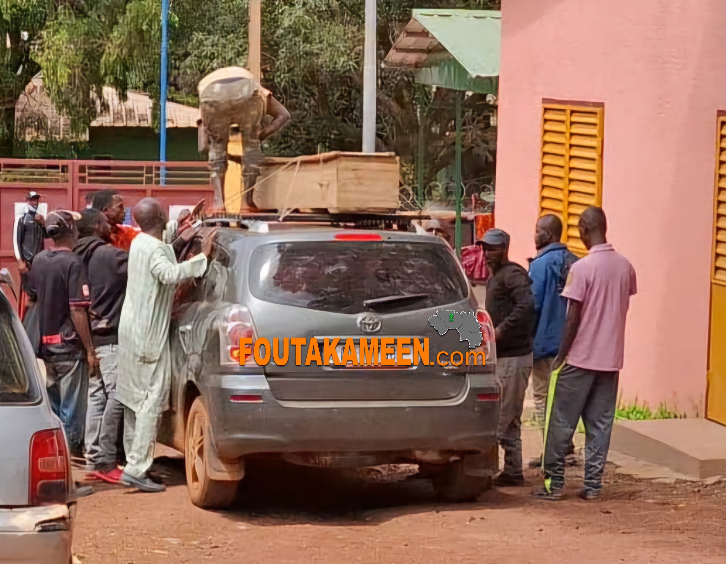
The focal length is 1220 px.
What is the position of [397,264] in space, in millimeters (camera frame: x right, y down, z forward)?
(199, -100, 6977)

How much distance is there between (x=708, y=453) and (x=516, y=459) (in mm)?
1352

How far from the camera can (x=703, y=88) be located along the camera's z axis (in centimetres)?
930

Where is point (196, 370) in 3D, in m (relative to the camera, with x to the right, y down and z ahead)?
(-0.97, 0.52, 7.12)

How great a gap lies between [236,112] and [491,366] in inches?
125

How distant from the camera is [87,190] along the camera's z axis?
54.6 ft

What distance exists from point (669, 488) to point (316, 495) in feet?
7.62

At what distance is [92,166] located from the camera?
17172 millimetres

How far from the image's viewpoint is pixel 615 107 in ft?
33.1

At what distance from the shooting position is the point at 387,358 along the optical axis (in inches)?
263

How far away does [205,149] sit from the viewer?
933 centimetres

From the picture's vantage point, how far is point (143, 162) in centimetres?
1797

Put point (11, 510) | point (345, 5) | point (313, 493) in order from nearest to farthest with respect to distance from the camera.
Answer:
point (11, 510) → point (313, 493) → point (345, 5)

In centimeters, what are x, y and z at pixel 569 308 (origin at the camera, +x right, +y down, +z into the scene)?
(126, 16, 743)

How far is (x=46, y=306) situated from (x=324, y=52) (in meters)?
23.1

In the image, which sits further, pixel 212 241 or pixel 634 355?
pixel 634 355

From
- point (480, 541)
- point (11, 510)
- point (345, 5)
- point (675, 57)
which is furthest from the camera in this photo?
point (345, 5)

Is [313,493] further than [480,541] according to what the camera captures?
Yes

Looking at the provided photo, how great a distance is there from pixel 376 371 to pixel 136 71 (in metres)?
24.1

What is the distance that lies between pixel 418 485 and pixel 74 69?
2228cm

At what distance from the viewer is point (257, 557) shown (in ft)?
20.5

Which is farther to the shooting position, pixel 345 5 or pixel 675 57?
pixel 345 5

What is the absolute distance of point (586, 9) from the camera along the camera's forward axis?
413 inches
